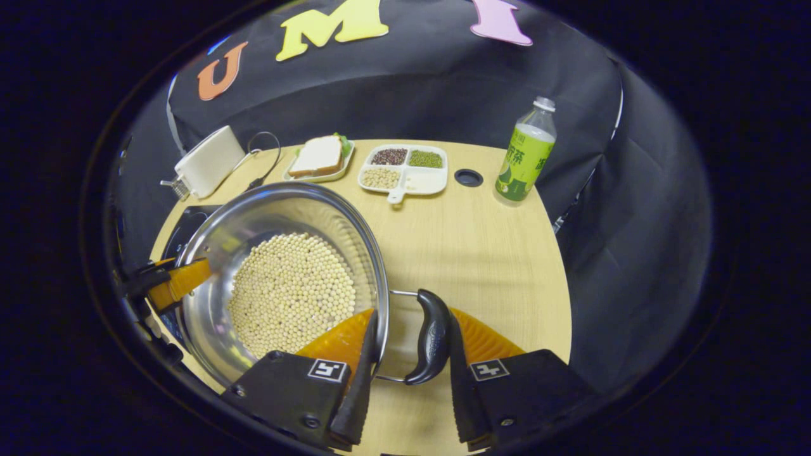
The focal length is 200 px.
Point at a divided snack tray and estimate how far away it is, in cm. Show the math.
Pixel: (423, 181)
Opposite edges: (358, 173), (447, 173)
Size in the image = 447 - 358 = 89 px
Real size ≈ 16.8 cm
Distance = focal length × real size / size in the image = 200 × 16.8 / 89 = 37.8 cm
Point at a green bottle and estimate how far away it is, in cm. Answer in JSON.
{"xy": [533, 133], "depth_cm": 20.5}
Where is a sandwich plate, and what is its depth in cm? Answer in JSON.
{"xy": [333, 176], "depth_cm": 37.0}
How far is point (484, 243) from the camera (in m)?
0.284
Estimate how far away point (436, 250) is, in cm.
28.0
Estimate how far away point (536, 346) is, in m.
0.183
